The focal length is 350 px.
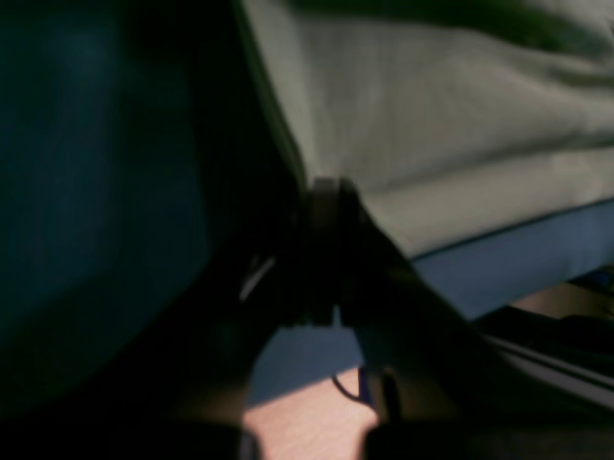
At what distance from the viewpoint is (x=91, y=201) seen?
0.333ft

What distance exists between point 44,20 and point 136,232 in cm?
6.0

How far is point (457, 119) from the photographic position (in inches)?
6.50

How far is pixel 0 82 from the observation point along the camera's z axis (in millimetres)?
90

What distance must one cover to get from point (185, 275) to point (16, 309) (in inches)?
1.72

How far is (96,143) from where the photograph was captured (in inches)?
3.97

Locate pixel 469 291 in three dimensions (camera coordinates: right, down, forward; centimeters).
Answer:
(8.6, 3.3, 18.0)

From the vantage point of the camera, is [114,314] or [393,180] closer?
[114,314]

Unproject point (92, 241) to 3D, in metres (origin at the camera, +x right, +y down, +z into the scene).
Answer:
(-0.062, 0.003, 0.102)

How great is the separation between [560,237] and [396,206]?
0.14m

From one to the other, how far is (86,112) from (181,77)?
1.15 inches

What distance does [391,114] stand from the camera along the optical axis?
5.95 inches

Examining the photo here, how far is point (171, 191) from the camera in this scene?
4.39 inches

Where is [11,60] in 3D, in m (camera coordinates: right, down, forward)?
(-0.075, -0.043, 0.090)

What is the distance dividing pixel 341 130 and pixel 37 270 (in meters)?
0.11

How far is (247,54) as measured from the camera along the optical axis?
115 mm

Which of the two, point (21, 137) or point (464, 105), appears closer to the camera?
point (21, 137)

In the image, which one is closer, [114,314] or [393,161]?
[114,314]

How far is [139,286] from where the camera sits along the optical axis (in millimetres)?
109

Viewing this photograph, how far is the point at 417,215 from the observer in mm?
162
